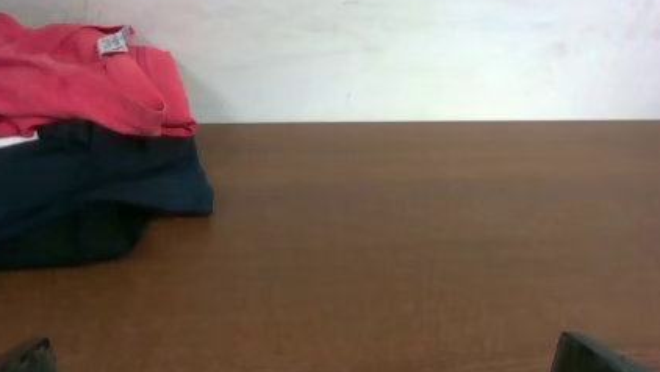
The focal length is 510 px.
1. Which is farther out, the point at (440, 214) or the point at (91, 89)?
point at (440, 214)
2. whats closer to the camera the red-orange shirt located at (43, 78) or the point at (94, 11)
red-orange shirt located at (43, 78)
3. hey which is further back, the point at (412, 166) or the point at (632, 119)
point at (632, 119)
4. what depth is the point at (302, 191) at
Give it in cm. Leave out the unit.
48.9
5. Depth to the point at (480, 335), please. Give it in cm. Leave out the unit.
34.2
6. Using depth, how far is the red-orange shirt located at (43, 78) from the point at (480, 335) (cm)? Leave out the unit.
37.6
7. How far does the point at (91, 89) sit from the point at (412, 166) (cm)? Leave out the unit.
32.1
